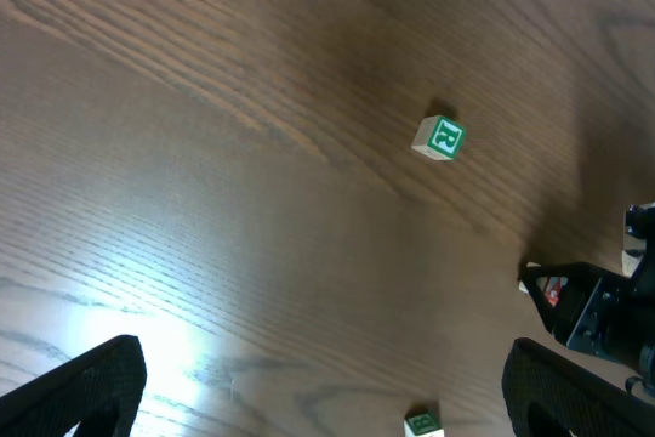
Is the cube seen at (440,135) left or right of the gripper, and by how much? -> 10.4 centimetres right.
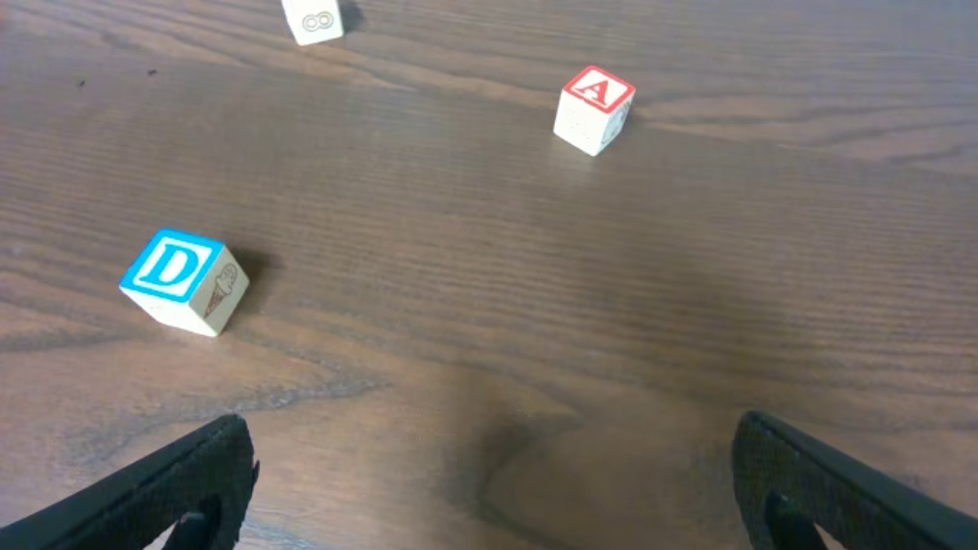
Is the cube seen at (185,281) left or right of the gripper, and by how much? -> 11.6 centimetres left.
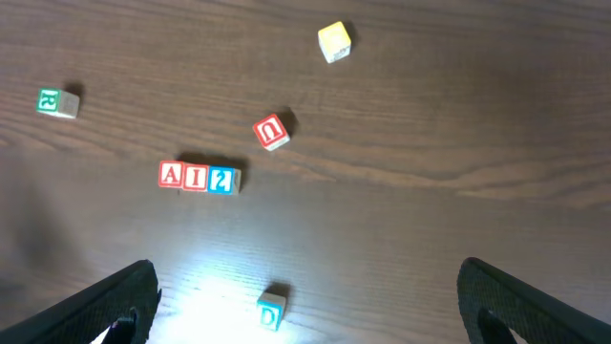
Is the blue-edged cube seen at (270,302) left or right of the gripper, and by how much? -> 3.7 centimetres left.
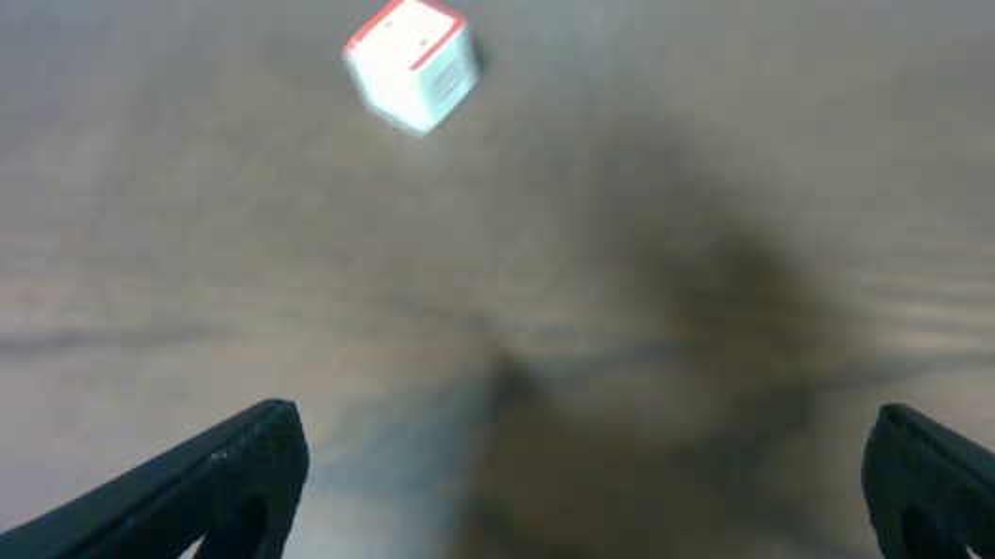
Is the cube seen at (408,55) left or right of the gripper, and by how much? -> 5.7 centimetres left.
